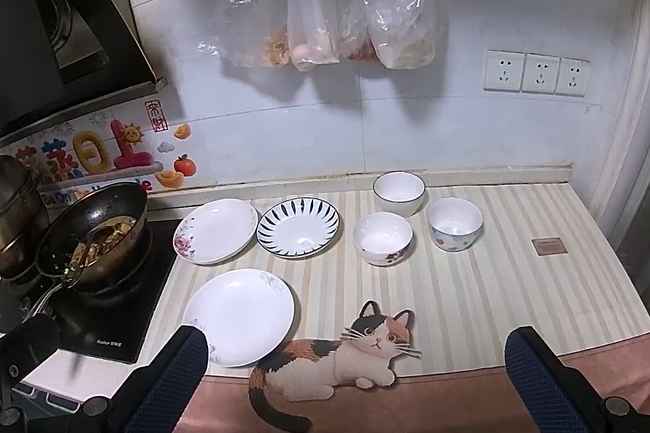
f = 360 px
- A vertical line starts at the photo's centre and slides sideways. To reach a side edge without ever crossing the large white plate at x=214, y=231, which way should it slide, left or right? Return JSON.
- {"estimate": "right"}
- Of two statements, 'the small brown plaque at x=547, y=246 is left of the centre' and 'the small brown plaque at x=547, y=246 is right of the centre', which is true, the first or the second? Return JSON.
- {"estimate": "the second"}
